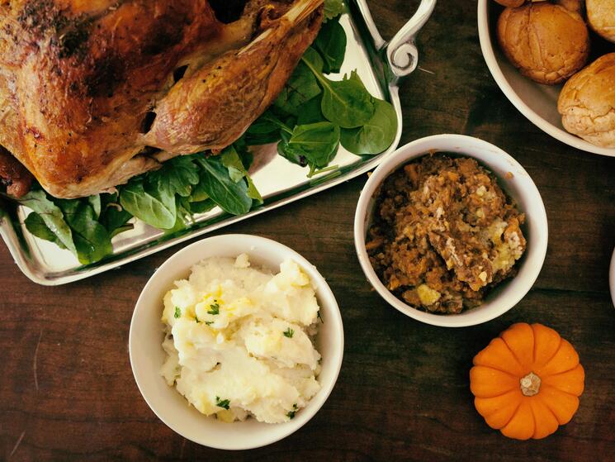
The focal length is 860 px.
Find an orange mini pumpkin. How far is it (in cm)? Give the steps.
Pixel: (527, 382)
Edge pixels: (500, 431), (554, 331)
Apparent span = sqrt((554 - 500)^2 + (431 - 331)^2) = 114 px
True span: about 8.4 cm
Distance from the camera = focal length * true span / apparent span = 860 * 8.4 / 114 = 63.4 cm
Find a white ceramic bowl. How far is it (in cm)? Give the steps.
Pixel: (155, 354)
Edge pixels: (162, 420), (299, 254)
Apparent span = sqrt((299 - 162)^2 + (420 - 254)^2) = 215 px
True span: about 14.8 cm
Distance from the camera = focal length * true span / apparent span = 860 * 14.8 / 215 = 59.2 cm
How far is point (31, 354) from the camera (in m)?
0.670
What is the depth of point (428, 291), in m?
0.595
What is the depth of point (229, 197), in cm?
63.2
